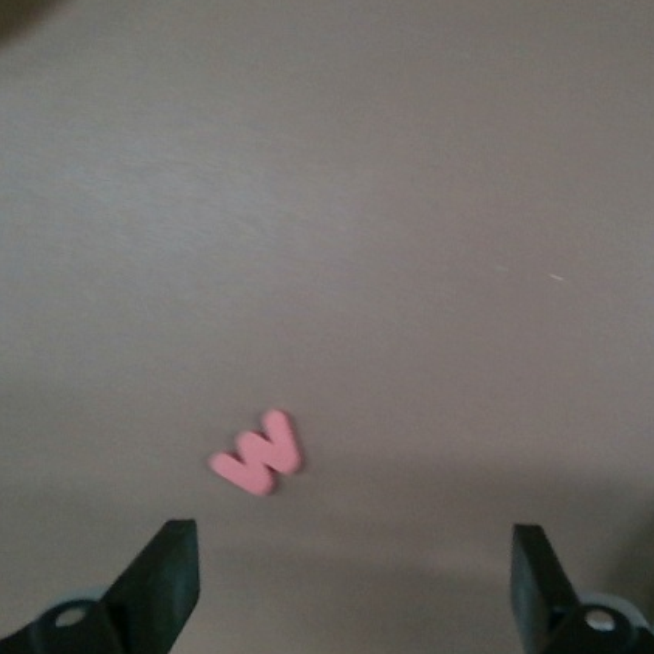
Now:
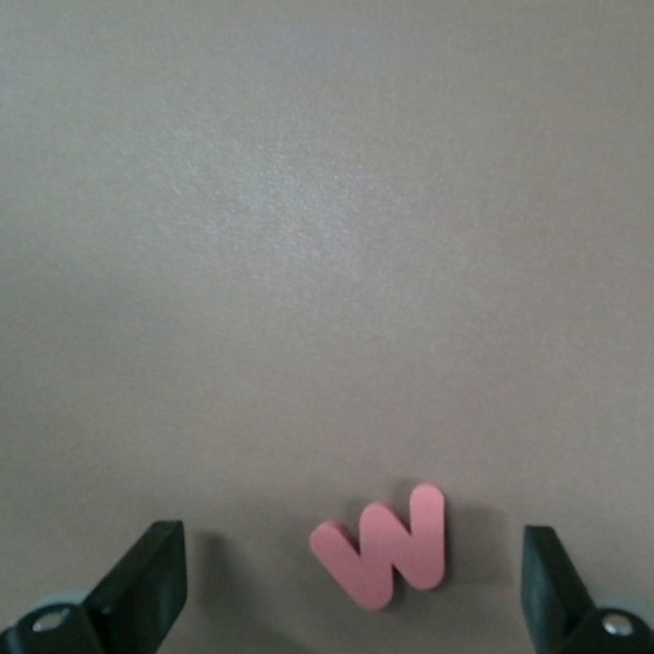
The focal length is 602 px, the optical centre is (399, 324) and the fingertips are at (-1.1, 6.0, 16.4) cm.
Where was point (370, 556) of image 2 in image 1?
[251, 463]
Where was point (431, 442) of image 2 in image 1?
[271, 384]
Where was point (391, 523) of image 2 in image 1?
[259, 440]
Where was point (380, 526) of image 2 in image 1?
[253, 444]
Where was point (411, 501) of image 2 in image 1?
[267, 423]
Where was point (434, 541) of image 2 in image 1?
[289, 443]
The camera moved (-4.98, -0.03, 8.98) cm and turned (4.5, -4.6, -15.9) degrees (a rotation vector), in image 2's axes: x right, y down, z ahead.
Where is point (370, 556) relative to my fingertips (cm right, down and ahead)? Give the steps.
In image 1: (251, 463)
Lens distortion: small
With the camera's turn undone = (251, 463) rotated by (-4.5, 4.6, 15.9) degrees = (260, 470)
Shift in x = 260 − 370 = -110 px
Pixels from centre = 260 − 399 = -139 px
Depth = (focal length × move right − pixels from centre × move ahead) ÷ shift = (602 × (-4.98) − (-139) × 8.98) ÷ (-110) = (-2997.96 − (-1248.22)) ÷ (-110) = -1749.74 ÷ (-110) = 15.9 cm
Right of the camera = (x − centre x) × depth ÷ focal length = (370 − 399) × 15.9 ÷ 602 = -0.8 cm
Down from the camera = (y − centre y) × depth ÷ focal length = (556 − 324) × 15.9 ÷ 602 = 6.1 cm
From the fingertips = (right, down, depth) − fingertips = (-0.8, 6.1, 15.9) − (-1.1, 6.0, 16.4) = (0.3, 0.1, -0.5) cm
Between the fingers? yes
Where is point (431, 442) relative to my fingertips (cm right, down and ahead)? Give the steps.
In image 1: (271, 384)
Lens distortion: small
With the camera's turn undone = (271, 384) rotated by (-4.5, 4.6, 15.9) degrees = (301, 400)
Shift in x = 301 − 431 = -130 px
Pixels from centre = 301 − 399 = -98 px
Depth = (focal length × move right − pixels from centre × move ahead) ÷ shift = (602 × (-4.98) − (-98) × 8.98) ÷ (-130) = (-2997.96 − (-880.04)) ÷ (-130) = -2117.92 ÷ (-130) = 16.3 cm
Right of the camera = (x − centre x) × depth ÷ focal length = (431 − 399) × 16.3 ÷ 602 = 0.9 cm
Down from the camera = (y − centre y) × depth ÷ focal length = (442 − 324) × 16.3 ÷ 602 = 3.2 cm
From the fingertips = (right, down, depth) − fingertips = (0.9, 3.2, 16.3) − (-1.1, 6.0, 16.4) = (2.0, -2.8, -0.1) cm
Between the fingers? no
